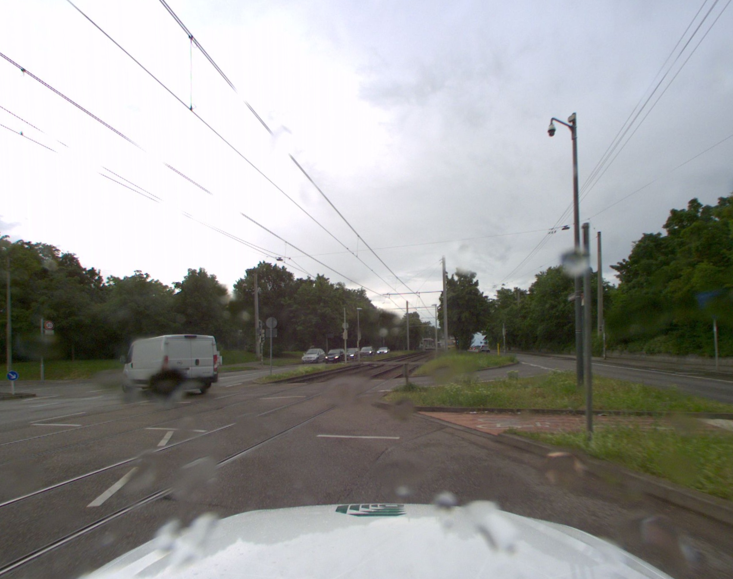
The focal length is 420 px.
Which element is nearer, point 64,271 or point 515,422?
point 515,422

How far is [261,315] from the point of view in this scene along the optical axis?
55.7 meters

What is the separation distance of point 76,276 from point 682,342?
2140 inches

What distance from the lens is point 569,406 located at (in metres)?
8.61

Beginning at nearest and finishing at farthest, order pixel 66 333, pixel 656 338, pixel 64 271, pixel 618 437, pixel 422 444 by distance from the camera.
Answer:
pixel 618 437 → pixel 422 444 → pixel 656 338 → pixel 66 333 → pixel 64 271

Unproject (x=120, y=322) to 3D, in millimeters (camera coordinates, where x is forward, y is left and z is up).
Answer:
(36800, 21770, -2938)

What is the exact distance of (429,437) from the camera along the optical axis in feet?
21.9

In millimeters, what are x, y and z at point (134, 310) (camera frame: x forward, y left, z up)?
(36270, 20208, -1888)

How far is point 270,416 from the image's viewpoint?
31.4ft

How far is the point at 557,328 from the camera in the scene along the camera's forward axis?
5077cm

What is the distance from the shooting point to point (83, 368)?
33.1m

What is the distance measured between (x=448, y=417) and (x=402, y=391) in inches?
156

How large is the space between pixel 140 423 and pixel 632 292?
34.2m

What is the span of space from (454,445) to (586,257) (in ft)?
10.6

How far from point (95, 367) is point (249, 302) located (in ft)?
81.9

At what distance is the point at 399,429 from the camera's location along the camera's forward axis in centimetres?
740

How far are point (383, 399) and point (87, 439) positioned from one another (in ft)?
21.4

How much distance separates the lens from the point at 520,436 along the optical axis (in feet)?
19.9

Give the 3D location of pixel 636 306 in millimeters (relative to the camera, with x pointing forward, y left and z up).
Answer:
(33375, -21339, -1403)

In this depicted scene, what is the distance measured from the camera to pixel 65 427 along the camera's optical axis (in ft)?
28.9

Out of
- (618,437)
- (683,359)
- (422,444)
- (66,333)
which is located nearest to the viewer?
(618,437)

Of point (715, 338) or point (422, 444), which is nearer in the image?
point (422, 444)
